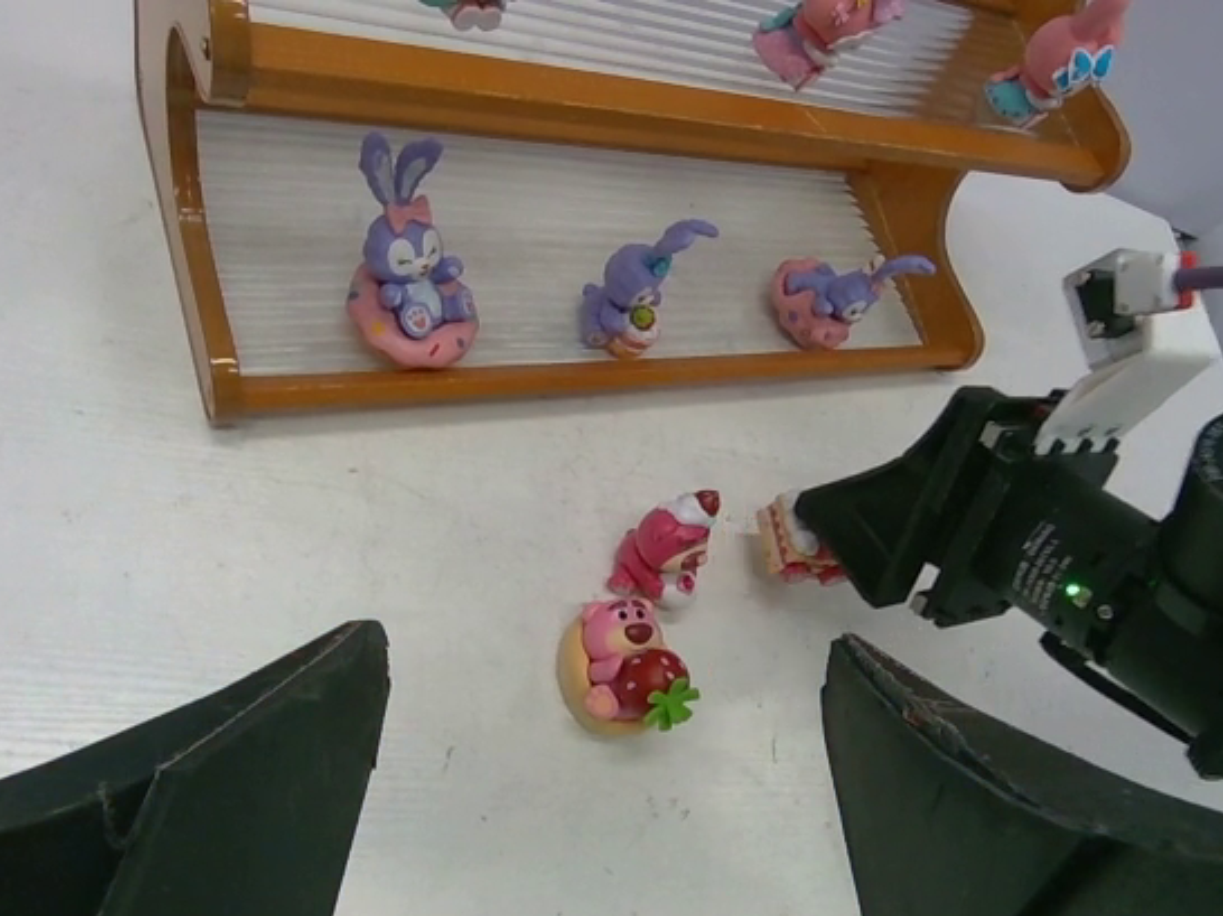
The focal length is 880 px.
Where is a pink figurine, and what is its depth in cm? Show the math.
Pixel: (664, 554)
Edge pixels: (629, 532), (706, 553)
Size in the image = √((706 - 629)² + (553 - 532)²) = 80 px
Real size ≈ 3.8 cm
Distance = focal length × real size / size in the image = 880 × 3.8 / 80 = 41.8 cm
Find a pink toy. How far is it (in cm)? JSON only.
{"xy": [1067, 61], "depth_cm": 44.0}
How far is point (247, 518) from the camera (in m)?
0.368
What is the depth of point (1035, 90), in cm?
46.1
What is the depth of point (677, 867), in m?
0.394
